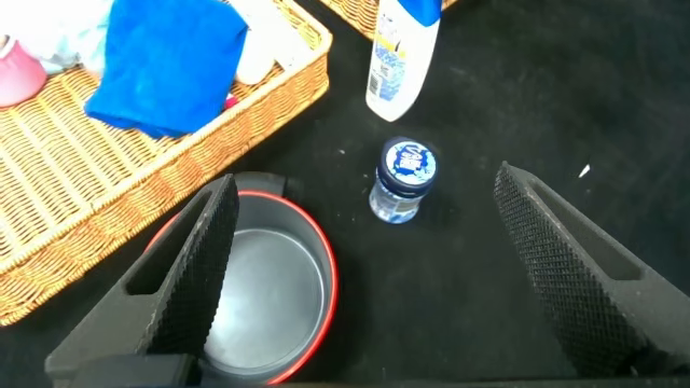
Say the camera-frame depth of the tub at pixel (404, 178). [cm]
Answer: About 27.4 cm
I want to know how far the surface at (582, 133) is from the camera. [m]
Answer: About 0.396 m
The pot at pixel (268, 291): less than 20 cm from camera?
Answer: Nope
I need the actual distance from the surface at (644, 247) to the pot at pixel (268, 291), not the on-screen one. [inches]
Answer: About 14.4 in
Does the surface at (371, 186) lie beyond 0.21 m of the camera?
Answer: Yep
